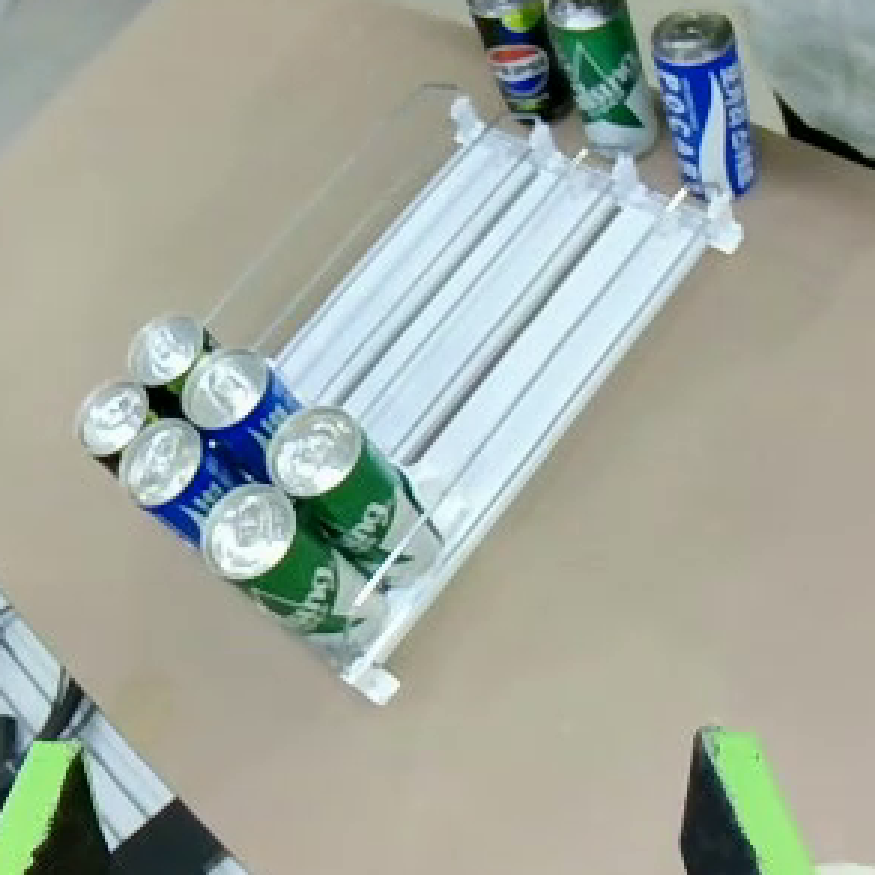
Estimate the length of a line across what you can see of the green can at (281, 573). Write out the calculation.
Real size: about 4.4 cm
Edge pixels: (256, 599), (317, 537)
Apparent size = sqrt((317 - 256)^2 + (599 - 537)^2) = 87 px
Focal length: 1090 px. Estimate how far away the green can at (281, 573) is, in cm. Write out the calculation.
Distance from the camera = focal length * real size / apparent size = 1090 * 4.4 / 87 = 55.1 cm
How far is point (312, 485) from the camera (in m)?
0.54
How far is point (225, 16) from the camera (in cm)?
102.6
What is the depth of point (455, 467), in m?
0.67
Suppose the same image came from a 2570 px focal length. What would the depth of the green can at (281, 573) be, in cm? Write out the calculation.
Distance from the camera = focal length * real size / apparent size = 2570 * 4.4 / 87 = 130.0 cm
